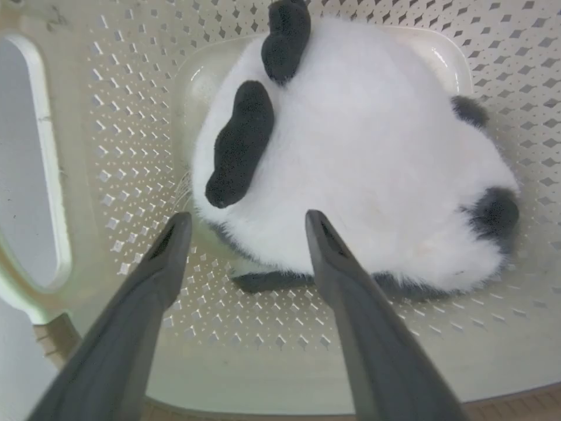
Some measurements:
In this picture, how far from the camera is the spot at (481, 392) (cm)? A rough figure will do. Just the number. 14
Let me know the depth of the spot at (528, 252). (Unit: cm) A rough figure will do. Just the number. 21
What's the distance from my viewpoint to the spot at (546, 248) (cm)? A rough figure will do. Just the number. 20
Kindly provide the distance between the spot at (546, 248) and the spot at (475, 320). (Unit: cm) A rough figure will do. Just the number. 8
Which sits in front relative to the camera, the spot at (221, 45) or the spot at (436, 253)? spot at (436, 253)
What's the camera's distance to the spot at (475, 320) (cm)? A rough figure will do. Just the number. 18
